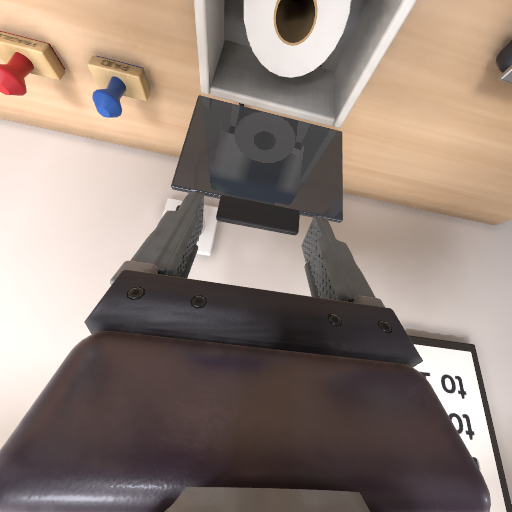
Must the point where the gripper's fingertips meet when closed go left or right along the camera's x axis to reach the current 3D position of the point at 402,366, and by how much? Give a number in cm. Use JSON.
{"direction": "right", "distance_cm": 4.1}

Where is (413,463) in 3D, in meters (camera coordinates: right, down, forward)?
(0.032, 0.042, 0.041)

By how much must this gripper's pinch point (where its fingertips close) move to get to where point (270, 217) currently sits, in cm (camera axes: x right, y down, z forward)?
(1.0, -0.3, -0.4)

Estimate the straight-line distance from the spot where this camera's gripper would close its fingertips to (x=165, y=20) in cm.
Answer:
22.7

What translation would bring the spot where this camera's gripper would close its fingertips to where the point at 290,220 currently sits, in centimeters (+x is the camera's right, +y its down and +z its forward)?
(2.4, -0.1, -0.2)

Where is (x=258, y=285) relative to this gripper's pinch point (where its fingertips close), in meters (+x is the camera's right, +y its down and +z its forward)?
(0.003, 0.070, 0.161)

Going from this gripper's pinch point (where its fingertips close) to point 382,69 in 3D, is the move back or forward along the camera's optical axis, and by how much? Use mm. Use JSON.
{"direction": "forward", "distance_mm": 63}

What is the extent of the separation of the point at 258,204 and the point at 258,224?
0.052ft

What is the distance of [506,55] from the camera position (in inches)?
7.07

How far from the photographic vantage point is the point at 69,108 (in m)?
0.30

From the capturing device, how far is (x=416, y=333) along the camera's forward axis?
0.33m

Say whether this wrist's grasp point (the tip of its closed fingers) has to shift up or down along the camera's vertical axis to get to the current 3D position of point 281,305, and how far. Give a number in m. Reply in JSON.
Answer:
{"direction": "down", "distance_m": 0.041}

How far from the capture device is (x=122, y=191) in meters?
0.33

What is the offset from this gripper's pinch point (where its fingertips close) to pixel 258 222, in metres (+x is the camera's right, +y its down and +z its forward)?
(0.001, 0.002, -0.007)

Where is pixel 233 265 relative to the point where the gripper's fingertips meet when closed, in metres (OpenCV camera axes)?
(-0.035, 0.040, 0.165)

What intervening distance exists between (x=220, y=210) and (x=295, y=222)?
5.4 centimetres

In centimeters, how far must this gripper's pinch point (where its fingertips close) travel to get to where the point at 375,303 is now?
9.3

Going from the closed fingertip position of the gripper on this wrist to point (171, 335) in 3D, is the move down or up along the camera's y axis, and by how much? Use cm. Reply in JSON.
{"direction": "down", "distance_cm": 4.6}

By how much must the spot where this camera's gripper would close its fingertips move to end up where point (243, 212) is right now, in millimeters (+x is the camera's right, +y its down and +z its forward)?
(-9, -6, -7)
